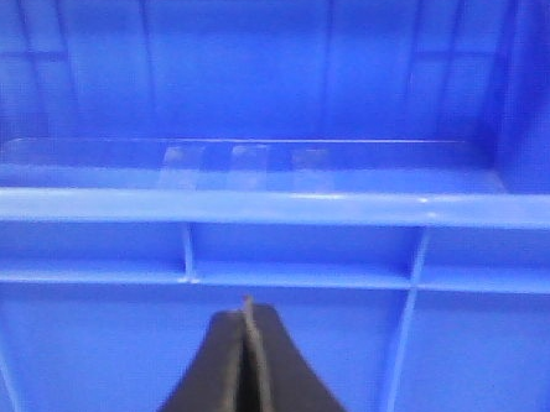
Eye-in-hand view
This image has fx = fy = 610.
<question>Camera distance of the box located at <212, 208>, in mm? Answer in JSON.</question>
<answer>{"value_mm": 170}</answer>
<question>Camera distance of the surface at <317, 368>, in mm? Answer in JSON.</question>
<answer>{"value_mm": 216}</answer>
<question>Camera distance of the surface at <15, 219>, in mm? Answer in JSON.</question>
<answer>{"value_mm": 170}</answer>
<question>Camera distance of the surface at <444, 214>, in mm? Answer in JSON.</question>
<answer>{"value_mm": 170}</answer>
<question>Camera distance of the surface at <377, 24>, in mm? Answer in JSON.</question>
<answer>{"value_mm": 460}</answer>
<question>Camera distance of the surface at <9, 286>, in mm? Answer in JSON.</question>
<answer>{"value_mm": 190}</answer>
